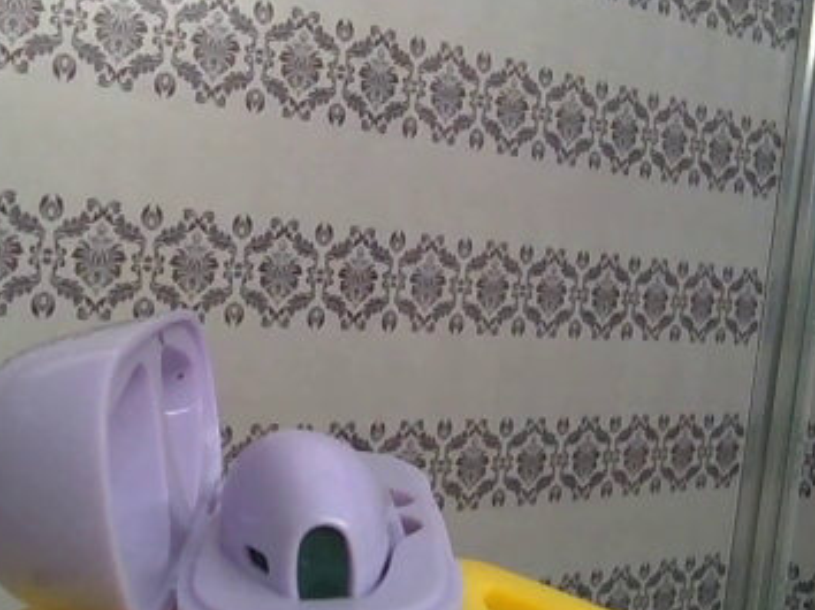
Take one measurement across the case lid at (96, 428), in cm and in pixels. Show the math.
True size ≈ 2.2 cm
Edge pixels: (44, 603), (129, 323)
Size in pixels = √((129 - 44)² + (603 - 323)²) = 293 px
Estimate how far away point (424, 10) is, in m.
0.628
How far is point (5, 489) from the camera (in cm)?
6.4
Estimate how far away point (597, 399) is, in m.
0.744
